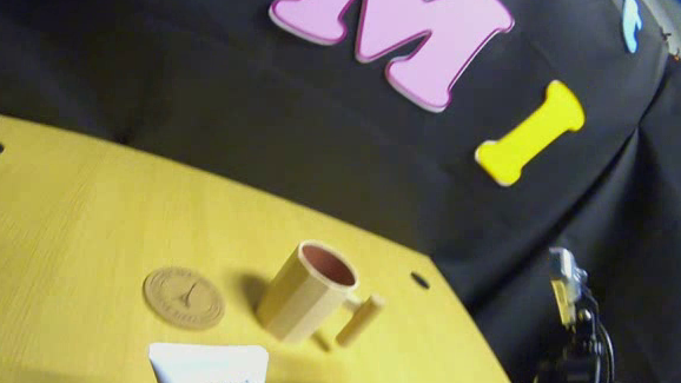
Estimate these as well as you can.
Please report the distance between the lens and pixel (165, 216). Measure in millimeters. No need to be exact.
470 mm.
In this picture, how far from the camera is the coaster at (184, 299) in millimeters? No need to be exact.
347 mm.
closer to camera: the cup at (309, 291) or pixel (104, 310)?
Pixel (104, 310).
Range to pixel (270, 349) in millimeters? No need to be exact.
361 mm.
